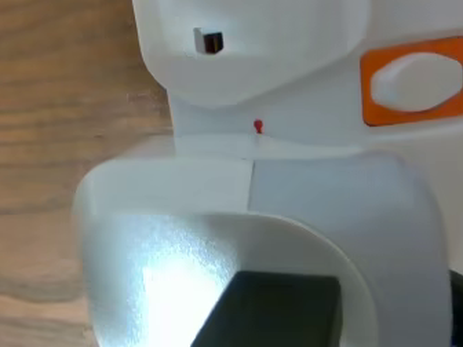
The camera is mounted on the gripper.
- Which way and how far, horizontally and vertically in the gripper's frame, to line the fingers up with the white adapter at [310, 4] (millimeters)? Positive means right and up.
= (27, 61)
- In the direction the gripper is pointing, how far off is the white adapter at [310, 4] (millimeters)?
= 16
